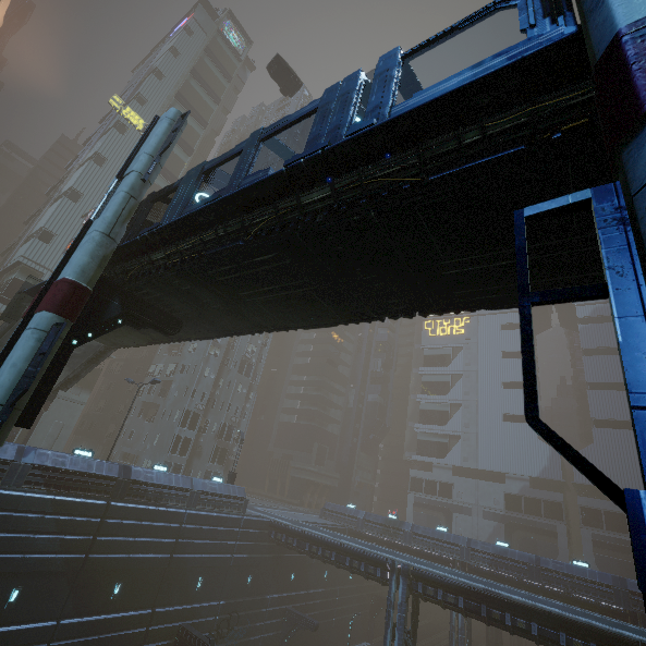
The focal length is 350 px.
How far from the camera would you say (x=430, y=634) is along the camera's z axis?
52.7m

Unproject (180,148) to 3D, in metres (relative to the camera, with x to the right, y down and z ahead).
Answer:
(-20.11, -24.58, 48.14)

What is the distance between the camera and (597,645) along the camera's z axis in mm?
19412

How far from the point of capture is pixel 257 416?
68.4m

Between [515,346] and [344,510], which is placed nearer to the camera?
[344,510]

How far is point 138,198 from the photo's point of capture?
11818 mm

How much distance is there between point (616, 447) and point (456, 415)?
23.0 metres

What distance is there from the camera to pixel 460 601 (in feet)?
74.9

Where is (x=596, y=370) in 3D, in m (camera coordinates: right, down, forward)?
(44.94, 7.79, 58.27)

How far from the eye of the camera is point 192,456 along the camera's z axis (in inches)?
1740

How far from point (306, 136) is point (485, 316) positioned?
173 feet

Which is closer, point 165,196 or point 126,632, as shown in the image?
point 165,196

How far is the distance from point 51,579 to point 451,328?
72183 mm

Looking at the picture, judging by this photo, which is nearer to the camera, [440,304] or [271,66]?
[440,304]

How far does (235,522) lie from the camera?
29.9 m

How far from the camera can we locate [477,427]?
64359 mm

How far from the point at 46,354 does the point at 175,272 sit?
383 cm

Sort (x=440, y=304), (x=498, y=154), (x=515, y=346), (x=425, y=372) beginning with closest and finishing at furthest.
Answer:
(x=498, y=154) < (x=440, y=304) < (x=515, y=346) < (x=425, y=372)

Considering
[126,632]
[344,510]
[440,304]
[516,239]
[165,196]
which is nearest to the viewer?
[516,239]

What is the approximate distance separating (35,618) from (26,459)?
27.5 ft

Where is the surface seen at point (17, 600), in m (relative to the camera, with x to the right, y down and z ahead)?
(-16.08, 14.60, 18.49)

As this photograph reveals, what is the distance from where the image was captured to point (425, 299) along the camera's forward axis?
8910mm

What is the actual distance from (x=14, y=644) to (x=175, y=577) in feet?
30.4
